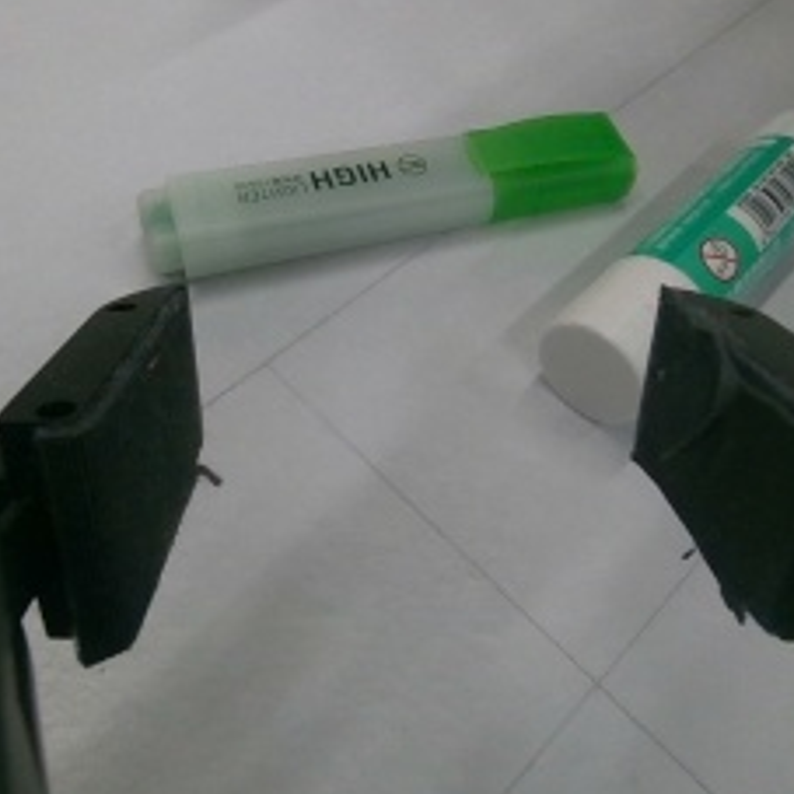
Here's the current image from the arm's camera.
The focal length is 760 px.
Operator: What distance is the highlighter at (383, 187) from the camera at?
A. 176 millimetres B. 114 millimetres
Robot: A.
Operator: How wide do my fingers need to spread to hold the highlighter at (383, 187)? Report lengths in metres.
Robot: 0.022 metres
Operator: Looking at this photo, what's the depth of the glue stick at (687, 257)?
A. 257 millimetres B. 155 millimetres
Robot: B.
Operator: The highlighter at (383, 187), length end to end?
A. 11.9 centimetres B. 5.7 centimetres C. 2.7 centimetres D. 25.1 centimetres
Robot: A.
